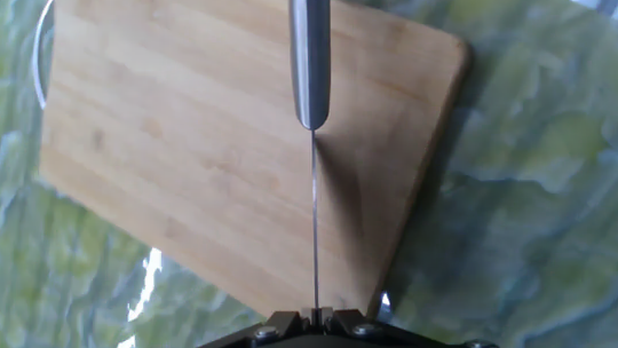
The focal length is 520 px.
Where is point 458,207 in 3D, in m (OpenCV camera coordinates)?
(0.094, 0.021, 0.322)

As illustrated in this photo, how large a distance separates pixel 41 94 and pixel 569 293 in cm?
46.5

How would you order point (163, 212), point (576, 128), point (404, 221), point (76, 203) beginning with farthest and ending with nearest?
point (76, 203), point (163, 212), point (404, 221), point (576, 128)

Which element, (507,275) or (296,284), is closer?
(507,275)

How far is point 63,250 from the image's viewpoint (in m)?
0.531

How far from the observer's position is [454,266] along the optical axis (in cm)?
33.2

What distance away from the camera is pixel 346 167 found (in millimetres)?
335

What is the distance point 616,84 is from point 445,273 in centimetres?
14.9

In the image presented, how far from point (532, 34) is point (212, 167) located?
235 mm

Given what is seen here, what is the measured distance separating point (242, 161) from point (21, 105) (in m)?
0.276

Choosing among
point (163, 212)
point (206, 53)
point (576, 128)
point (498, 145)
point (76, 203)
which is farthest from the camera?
point (76, 203)

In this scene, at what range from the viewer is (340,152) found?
0.335 m

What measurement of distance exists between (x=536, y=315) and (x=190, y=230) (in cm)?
25.8

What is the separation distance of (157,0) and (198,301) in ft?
0.813

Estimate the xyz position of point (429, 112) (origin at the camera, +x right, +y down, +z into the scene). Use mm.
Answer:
(71, -36, 301)

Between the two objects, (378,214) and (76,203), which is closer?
(378,214)

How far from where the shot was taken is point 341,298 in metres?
0.359

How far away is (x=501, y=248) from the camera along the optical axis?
314 millimetres

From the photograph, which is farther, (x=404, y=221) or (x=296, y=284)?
(x=296, y=284)

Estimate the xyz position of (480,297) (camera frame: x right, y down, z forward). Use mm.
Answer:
(109, 79, 328)

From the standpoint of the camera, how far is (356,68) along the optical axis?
0.317 meters

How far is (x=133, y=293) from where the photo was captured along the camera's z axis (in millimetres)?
494

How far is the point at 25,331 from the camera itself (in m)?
0.600
